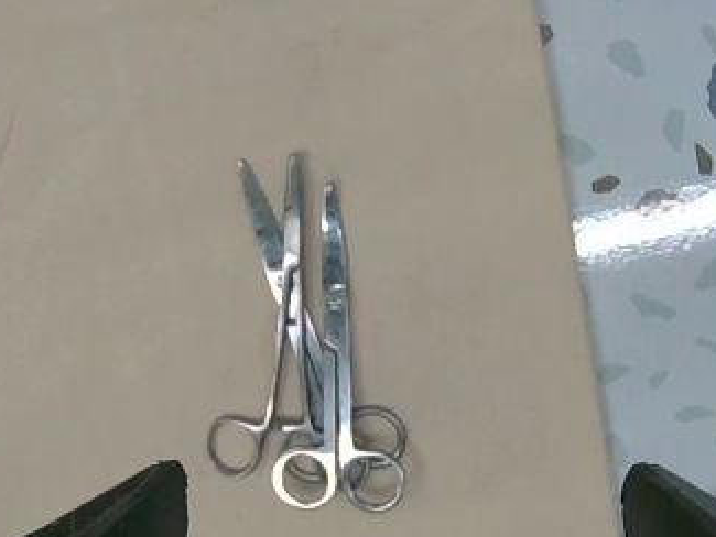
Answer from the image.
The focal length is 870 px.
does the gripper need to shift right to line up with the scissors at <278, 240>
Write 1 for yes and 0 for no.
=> 0
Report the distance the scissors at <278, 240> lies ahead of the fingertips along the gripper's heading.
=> Around 0.18 m.
